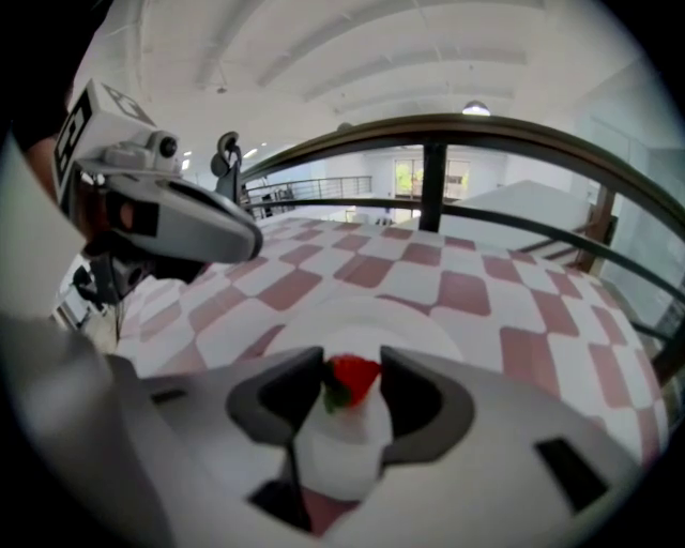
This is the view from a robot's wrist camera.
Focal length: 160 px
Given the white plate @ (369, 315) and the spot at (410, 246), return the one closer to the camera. the white plate @ (369, 315)
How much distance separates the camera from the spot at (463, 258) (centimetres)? around 24.2cm
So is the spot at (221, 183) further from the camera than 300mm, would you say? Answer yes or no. yes
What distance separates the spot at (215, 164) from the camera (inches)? around 24.2in
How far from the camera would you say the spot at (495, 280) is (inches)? around 7.2in
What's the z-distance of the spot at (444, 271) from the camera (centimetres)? around 21.6cm
